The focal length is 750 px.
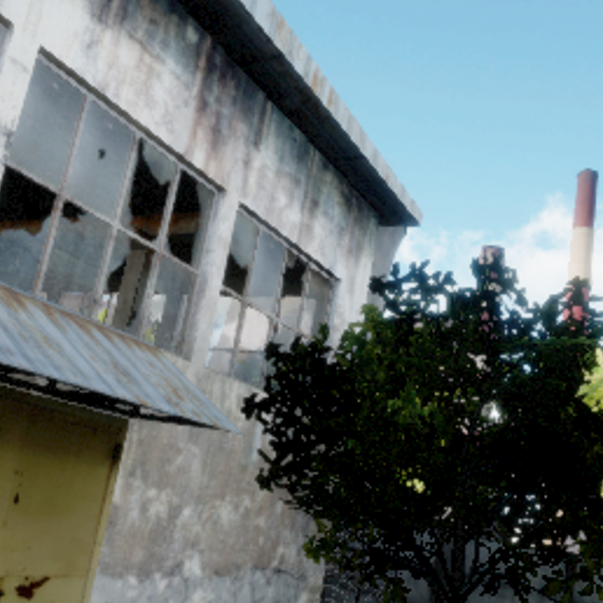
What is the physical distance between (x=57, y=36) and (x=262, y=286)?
897 centimetres

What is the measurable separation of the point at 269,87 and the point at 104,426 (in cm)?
610

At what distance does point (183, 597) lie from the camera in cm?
1045

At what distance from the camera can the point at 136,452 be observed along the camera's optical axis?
9509mm

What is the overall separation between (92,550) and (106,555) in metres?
0.31

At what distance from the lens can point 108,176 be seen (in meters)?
16.6

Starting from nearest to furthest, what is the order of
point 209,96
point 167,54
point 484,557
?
point 167,54
point 209,96
point 484,557

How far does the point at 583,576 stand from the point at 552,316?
3.48 meters

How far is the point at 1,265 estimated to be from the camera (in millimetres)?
21051

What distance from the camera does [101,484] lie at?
892 centimetres

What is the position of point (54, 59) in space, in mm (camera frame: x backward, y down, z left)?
(-8248, -2703, 2788)

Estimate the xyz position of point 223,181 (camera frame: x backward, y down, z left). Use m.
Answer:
(-11.04, -1.78, 1.20)

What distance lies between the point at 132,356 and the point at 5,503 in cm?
205

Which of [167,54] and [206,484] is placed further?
[206,484]

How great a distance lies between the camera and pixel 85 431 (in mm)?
8668

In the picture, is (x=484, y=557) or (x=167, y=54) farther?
(x=484, y=557)

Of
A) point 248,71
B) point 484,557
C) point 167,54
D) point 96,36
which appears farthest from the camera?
point 484,557

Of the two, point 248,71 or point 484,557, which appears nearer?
point 248,71

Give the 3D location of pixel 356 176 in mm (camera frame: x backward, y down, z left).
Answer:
(-14503, -2403, -994)

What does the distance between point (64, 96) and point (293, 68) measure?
184 inches

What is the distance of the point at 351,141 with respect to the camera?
43.4 ft

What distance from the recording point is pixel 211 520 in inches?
433

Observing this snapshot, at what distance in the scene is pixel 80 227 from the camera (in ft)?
50.8
